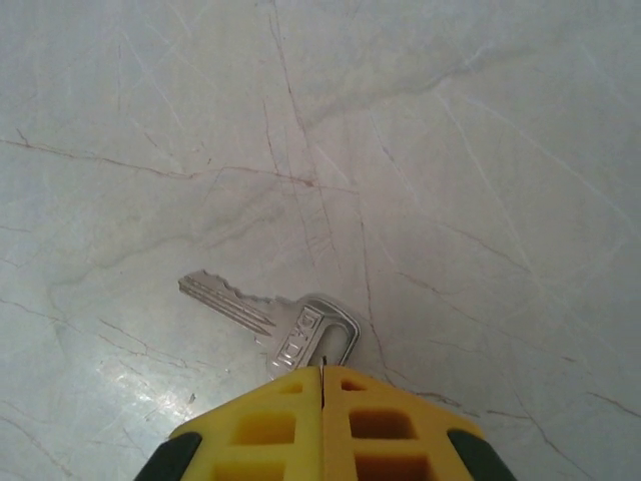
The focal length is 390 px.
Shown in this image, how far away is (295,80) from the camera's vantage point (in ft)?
0.377

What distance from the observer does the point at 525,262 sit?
0.100 meters

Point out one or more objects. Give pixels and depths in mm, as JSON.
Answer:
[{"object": "silver key", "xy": [272, 323], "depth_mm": 109}]

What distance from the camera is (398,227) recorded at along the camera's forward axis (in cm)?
10.6

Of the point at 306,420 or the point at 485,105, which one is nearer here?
the point at 306,420

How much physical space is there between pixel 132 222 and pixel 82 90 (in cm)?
4.9

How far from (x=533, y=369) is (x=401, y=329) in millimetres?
34

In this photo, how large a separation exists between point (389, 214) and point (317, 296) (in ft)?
0.096

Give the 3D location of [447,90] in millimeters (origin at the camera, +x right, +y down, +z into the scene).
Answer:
(36, -41, 107)

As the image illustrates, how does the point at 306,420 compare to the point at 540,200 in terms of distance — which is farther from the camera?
the point at 540,200

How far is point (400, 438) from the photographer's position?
0.072 metres

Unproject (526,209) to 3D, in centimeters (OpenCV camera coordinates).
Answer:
(5.4, -0.8, 10.1)

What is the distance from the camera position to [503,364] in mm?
99

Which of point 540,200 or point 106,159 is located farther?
point 106,159

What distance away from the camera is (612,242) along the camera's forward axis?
0.318 feet

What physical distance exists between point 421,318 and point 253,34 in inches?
3.79

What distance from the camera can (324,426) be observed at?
0.212 ft

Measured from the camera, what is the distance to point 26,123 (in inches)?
5.10
